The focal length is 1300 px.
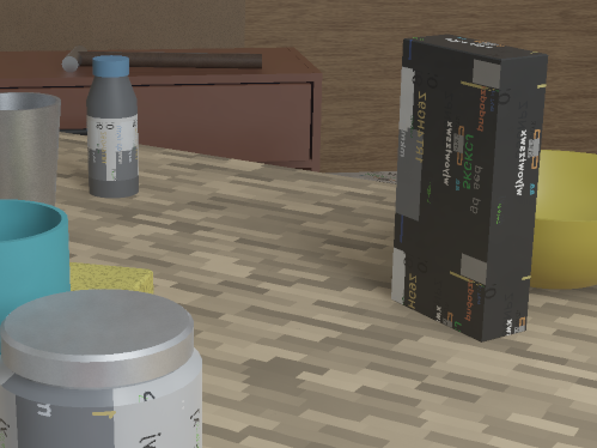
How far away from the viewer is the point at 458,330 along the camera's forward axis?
2.663ft

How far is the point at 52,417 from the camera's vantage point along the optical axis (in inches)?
20.31

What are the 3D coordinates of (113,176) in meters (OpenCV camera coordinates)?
(-0.155, -0.039, 1.082)

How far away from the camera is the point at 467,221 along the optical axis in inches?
31.10

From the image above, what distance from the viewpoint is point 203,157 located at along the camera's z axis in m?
1.23

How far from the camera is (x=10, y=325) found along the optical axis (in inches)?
21.31

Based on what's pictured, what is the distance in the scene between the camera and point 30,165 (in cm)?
90.2

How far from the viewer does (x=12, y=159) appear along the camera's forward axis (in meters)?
0.90

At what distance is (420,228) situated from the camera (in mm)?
828

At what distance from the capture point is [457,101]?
78.1 cm

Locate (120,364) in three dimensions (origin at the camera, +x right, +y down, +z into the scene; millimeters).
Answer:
(-71, 56, 514)

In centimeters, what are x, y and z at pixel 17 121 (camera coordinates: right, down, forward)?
(-19.3, -7.0, 88.7)
